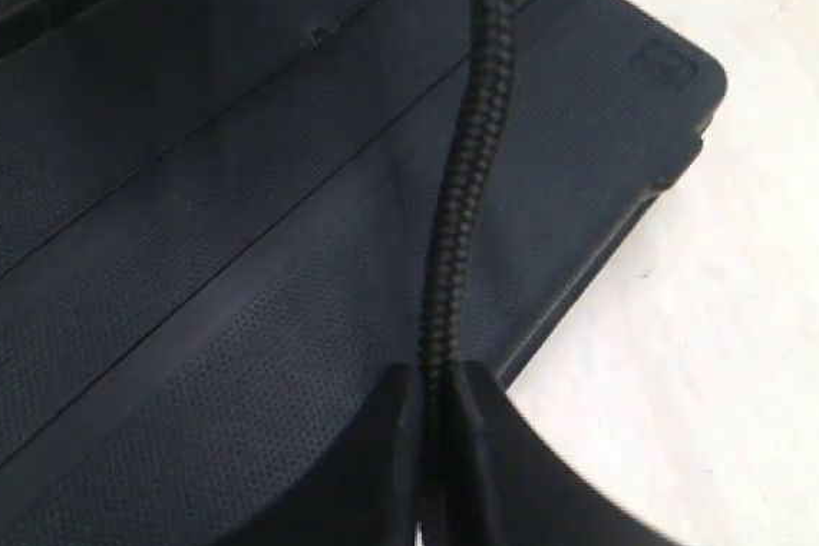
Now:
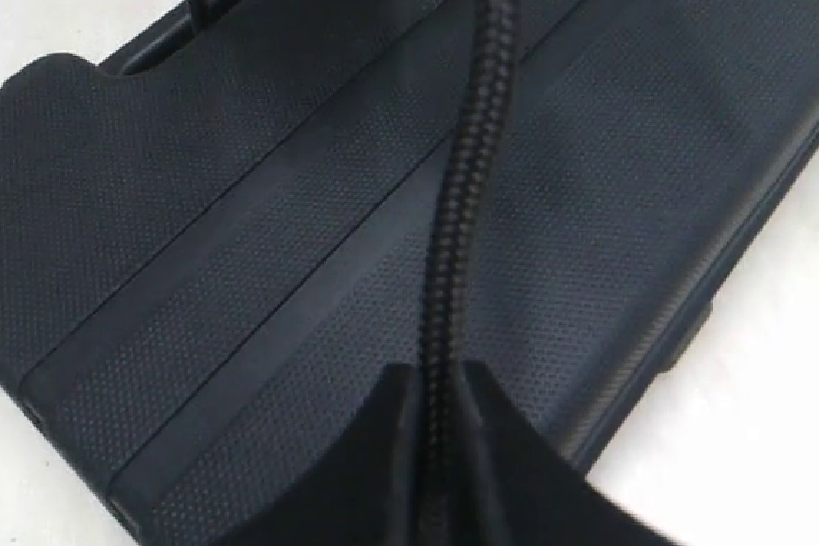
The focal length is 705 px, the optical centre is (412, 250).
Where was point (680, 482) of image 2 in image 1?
hidden
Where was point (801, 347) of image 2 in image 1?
[603, 401]
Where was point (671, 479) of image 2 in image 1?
hidden
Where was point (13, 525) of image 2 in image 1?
out of view
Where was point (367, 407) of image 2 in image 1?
on the gripper
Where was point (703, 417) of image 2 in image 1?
hidden
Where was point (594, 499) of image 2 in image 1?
on the gripper
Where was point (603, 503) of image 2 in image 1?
on the gripper
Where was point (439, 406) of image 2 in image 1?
on the gripper
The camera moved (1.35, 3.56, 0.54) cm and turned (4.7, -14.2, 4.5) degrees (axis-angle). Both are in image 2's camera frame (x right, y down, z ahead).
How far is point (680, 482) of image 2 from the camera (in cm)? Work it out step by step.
Match in image 1: hidden, so can't triangulate
Depth by eye ≈ 19.9 cm
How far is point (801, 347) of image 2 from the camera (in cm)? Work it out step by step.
Match in image 1: (603, 401)
Lens distortion: small
With the camera's turn undone = (603, 401) rotated by (-4.7, 14.2, -4.5) degrees = (831, 458)
Disparity in y = 458 − 347 = 111 px
Pixels from centre = 458 − 250 = 208 px
Depth = (focal length × move down − pixels from centre × move ahead) ÷ disparity = (705 × 3.56 − 208 × 0.54) ÷ 111 = (2509.8 − 112.32) ÷ 111 = 2397.48 ÷ 111 = 21.6 cm
